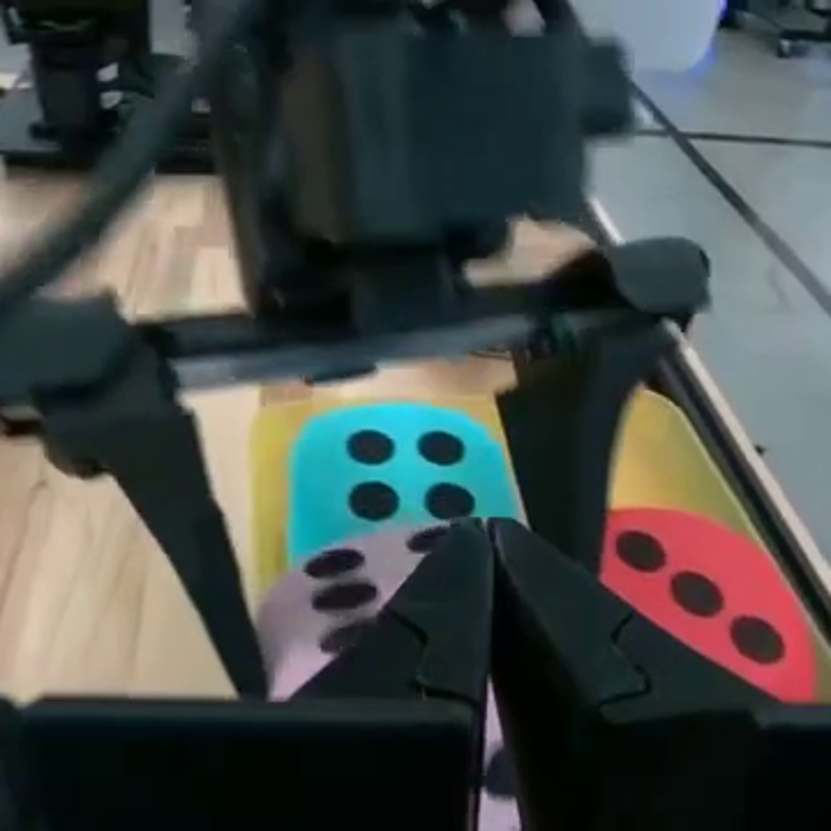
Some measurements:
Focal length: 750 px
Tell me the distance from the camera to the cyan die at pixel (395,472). 264 mm
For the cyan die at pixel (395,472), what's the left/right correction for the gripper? left 18 mm
